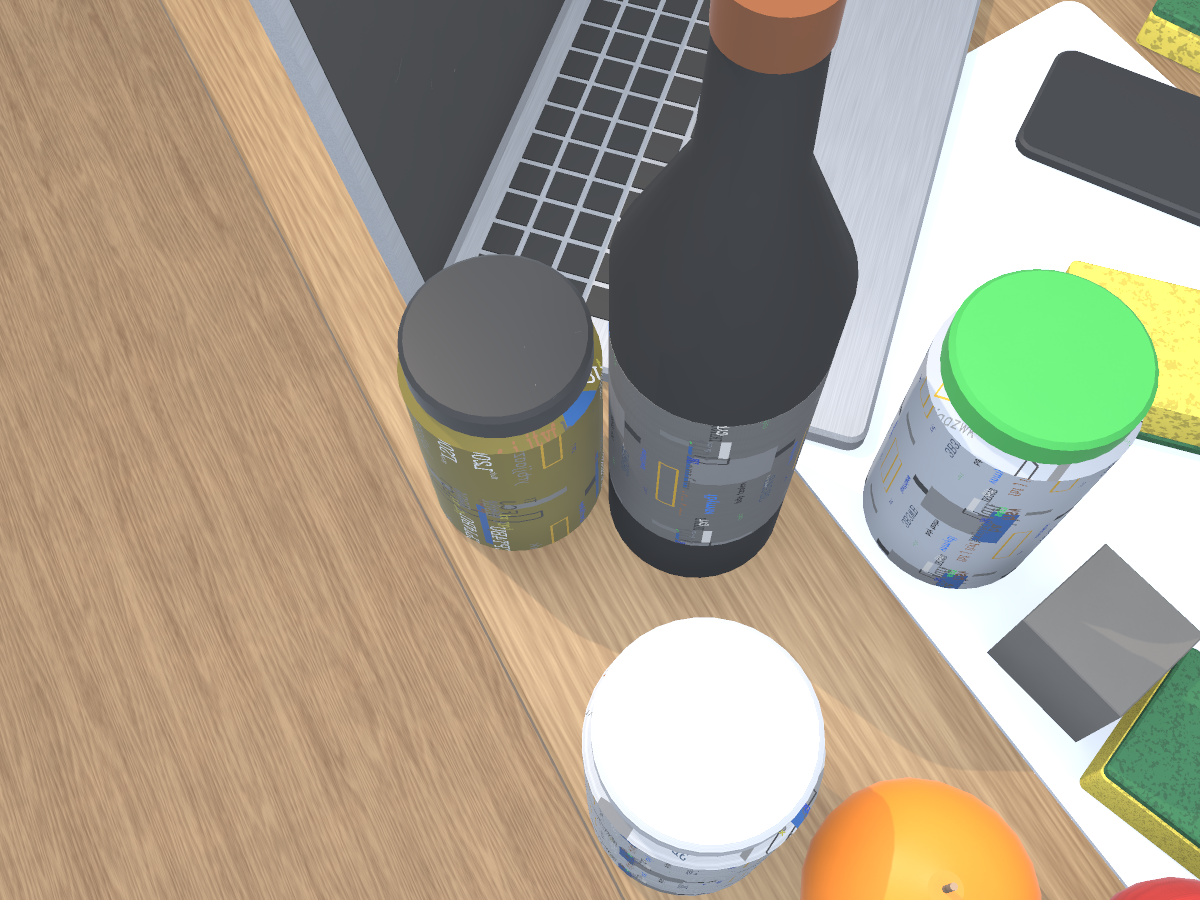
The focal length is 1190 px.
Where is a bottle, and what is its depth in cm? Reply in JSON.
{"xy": [728, 299], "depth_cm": 33.1}
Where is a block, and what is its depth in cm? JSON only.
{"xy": [1095, 645], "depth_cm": 45.1}
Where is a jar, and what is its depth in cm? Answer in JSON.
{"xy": [700, 754], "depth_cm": 36.1}
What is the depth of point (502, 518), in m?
0.481
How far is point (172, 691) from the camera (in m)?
1.160
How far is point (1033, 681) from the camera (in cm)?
48.0
